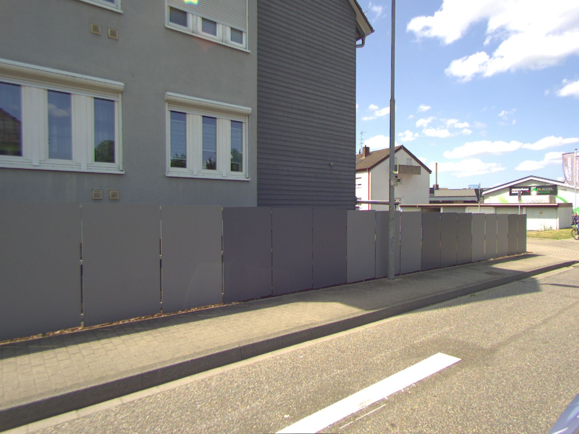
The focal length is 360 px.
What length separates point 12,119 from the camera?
568 centimetres

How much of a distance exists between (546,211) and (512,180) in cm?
1622

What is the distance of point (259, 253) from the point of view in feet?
19.1

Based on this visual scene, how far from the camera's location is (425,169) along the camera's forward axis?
170ft

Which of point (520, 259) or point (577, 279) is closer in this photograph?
point (577, 279)

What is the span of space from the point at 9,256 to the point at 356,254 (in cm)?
542

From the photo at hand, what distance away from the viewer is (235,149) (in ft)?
25.3

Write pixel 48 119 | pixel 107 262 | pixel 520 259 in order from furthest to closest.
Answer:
1. pixel 520 259
2. pixel 48 119
3. pixel 107 262

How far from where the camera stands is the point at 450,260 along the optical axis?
31.4 ft

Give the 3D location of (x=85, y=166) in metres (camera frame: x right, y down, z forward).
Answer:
(-3.33, -0.79, 6.01)

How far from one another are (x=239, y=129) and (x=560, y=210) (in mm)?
35018

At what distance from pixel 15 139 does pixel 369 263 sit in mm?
6473

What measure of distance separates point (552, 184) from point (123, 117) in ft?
170

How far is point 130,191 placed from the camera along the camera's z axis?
6.39 m

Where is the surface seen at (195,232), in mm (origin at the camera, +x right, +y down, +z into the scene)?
(-1321, 201, 5132)

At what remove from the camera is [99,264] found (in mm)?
4393

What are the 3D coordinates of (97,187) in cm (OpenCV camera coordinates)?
(-317, -47, 607)

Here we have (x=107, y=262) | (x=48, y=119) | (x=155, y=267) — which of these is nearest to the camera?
(x=107, y=262)

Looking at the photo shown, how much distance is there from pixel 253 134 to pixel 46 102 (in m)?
3.64

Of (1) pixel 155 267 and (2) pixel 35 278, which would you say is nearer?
(2) pixel 35 278

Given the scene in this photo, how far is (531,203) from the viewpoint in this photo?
3328cm

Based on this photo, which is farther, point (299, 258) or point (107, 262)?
point (299, 258)

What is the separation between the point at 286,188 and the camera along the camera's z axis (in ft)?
32.3
